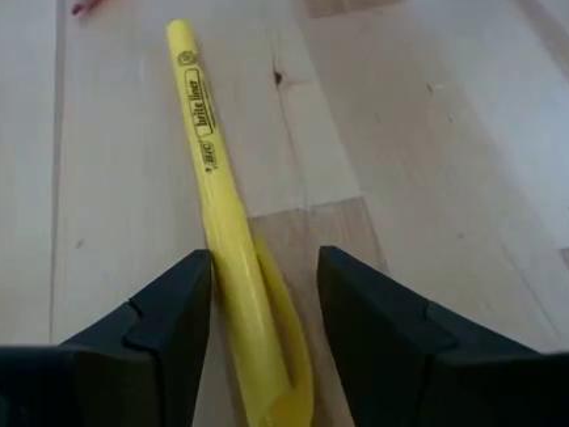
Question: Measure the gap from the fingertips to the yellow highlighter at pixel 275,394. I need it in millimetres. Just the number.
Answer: 30

